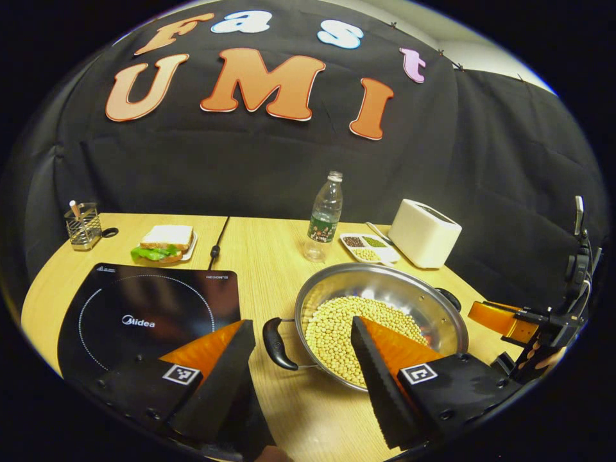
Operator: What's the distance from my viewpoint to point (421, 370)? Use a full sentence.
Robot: The distance between the lens and point (421, 370) is 6.2 cm.
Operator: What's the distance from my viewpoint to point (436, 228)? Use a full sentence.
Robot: The distance between the lens and point (436, 228) is 47.2 cm.
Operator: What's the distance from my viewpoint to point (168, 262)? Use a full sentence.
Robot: The distance between the lens and point (168, 262) is 33.8 cm.
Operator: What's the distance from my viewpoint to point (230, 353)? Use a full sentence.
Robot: The distance between the lens and point (230, 353) is 9.2 cm.
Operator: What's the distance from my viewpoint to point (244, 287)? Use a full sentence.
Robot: The distance between the lens and point (244, 287) is 35.0 cm.
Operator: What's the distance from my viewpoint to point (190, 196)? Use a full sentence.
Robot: The distance between the lens and point (190, 196) is 61.5 cm.
